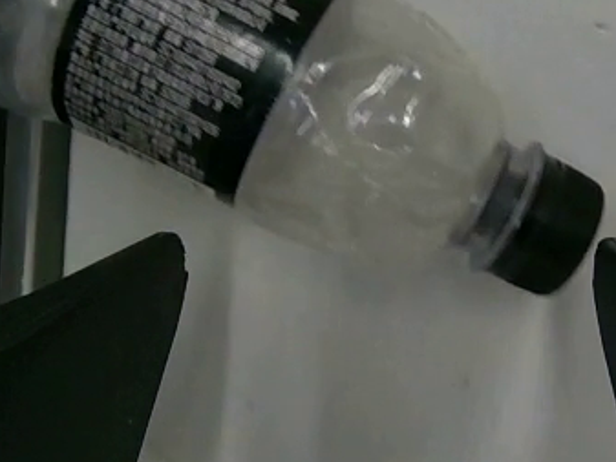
What's the left-right separation from the fingertips to the black cap, in cm?

From here, 3cm to the right.

Relative to the hand, does the black label fall on the left or right?

Left, that's it.

